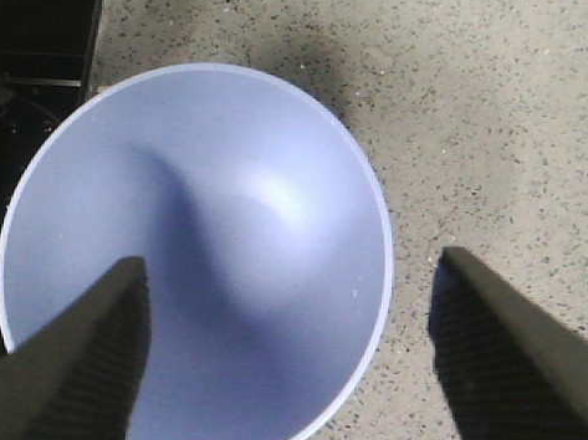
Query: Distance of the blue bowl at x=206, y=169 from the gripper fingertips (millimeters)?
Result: 168
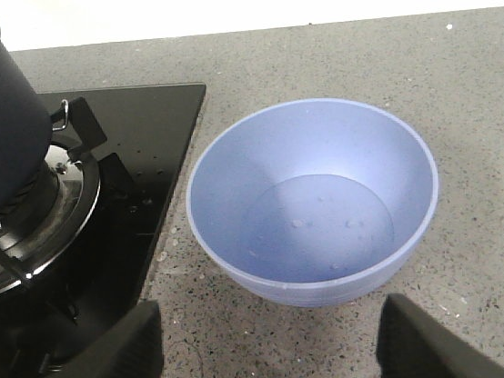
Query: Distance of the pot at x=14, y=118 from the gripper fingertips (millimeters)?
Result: 254
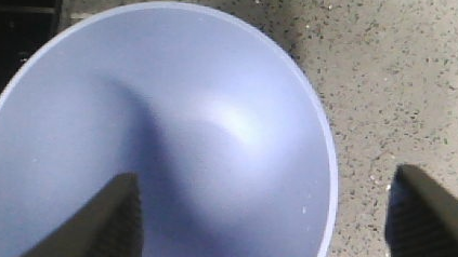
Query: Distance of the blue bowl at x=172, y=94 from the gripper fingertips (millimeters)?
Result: 155
